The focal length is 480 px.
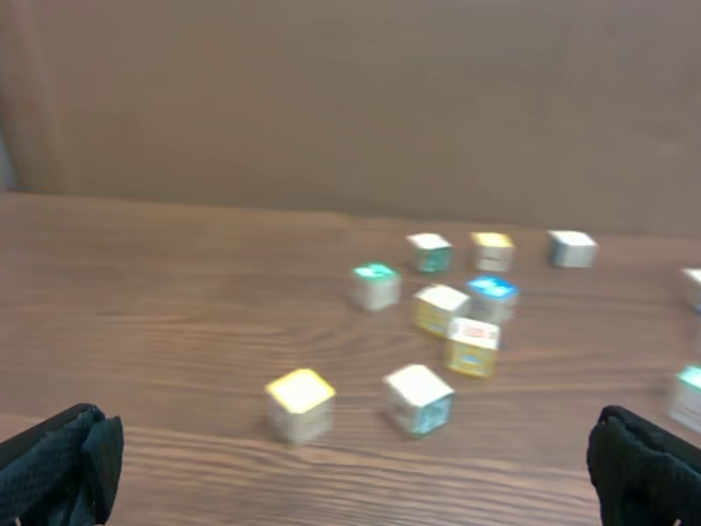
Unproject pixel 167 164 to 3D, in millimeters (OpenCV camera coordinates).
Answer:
(-251, -135, 640)

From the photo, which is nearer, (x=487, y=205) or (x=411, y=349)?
(x=411, y=349)

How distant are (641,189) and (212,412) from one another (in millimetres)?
553

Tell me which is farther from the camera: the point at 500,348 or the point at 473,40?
the point at 473,40

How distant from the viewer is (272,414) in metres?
0.31

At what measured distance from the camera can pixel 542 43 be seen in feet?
1.69

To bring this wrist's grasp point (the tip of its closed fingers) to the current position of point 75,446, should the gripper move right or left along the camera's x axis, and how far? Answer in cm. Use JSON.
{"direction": "left", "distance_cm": 4.4}

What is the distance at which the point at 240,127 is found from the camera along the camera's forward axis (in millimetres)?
602

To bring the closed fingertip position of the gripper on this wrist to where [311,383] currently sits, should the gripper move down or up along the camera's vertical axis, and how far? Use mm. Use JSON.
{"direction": "down", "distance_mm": 43}

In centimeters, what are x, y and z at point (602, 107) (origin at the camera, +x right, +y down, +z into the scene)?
(28.4, -17.6, 54.1)

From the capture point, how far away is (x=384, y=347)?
38.8 centimetres

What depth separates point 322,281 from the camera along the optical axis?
0.47 m

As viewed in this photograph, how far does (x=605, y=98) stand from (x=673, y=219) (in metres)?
0.19

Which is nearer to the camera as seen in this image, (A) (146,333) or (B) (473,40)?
(A) (146,333)

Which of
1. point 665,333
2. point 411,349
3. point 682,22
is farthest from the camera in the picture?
point 682,22

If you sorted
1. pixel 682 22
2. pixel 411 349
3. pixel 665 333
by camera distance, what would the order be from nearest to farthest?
pixel 411 349
pixel 665 333
pixel 682 22

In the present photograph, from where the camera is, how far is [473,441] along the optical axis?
307mm

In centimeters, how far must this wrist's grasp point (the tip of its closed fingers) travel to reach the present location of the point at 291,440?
22.2

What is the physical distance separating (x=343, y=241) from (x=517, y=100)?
0.26 meters

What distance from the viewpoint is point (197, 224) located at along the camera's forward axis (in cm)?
58.1

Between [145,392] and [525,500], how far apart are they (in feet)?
0.84

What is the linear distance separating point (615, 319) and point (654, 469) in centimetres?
40.9

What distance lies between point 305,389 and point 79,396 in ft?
0.54

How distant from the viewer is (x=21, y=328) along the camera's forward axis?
0.39 metres

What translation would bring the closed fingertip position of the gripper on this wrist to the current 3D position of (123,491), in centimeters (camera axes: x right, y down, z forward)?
(-12.5, 9.6, 16.9)

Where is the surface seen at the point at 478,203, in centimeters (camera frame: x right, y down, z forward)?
(16.3, -7.5, 61.1)

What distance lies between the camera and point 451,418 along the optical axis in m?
0.32
